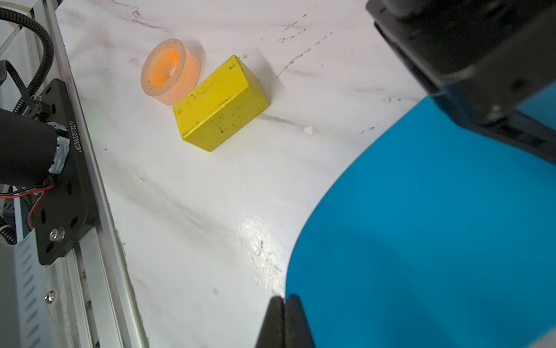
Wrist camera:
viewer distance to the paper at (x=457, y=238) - 13.4 cm
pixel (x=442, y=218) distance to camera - 13.8 cm
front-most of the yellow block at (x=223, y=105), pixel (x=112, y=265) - the yellow block at (x=223, y=105)
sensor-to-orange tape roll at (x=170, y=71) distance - 23.7 cm
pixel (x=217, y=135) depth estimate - 20.4 cm
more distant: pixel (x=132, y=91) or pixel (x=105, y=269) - pixel (x=132, y=91)
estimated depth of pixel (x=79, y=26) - 35.9 cm
